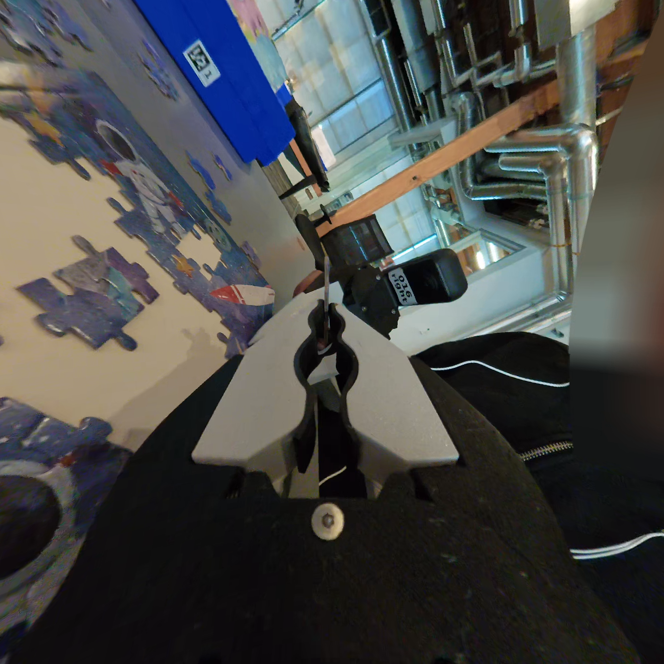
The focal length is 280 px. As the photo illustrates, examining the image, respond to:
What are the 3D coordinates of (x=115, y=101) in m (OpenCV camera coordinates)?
(-0.163, -0.173, 0.209)

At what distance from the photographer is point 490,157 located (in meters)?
3.462

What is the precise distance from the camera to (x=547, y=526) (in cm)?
5.3

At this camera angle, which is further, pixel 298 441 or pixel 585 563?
pixel 585 563

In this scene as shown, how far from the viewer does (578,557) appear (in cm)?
18.1

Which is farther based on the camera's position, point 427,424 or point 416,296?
point 416,296

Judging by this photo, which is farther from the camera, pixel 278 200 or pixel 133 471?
pixel 278 200

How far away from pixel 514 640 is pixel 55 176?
0.218 metres

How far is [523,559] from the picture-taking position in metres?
0.046

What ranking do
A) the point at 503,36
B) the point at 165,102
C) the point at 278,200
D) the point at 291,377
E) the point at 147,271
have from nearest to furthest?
the point at 291,377 < the point at 147,271 < the point at 165,102 < the point at 278,200 < the point at 503,36

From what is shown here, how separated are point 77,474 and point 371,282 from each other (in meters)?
0.250

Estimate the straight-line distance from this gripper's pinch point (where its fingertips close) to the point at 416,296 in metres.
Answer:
0.143

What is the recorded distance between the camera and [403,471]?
6.3cm

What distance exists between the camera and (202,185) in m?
0.287

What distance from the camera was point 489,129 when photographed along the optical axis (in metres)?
2.510

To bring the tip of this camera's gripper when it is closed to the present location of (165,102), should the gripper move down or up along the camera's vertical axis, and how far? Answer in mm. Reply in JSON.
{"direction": "up", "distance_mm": 230}

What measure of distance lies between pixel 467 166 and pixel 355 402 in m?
4.519

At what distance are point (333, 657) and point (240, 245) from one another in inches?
12.50

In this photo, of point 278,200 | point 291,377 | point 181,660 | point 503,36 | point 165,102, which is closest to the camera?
point 181,660

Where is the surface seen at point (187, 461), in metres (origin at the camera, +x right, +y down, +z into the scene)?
(-0.033, 0.030, 0.064)

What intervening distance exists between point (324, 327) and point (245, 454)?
69mm

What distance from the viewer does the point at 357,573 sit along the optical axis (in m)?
0.044

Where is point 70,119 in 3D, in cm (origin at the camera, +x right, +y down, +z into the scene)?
(-15.0, -12.2, 15.9)

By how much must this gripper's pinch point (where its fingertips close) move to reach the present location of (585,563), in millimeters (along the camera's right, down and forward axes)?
(164, 163, 27)

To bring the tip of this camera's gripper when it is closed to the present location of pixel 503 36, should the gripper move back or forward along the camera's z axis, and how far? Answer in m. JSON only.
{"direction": "forward", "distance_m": 2.820}

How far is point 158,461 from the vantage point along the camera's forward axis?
0.064 meters

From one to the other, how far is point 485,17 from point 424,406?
4.912 meters
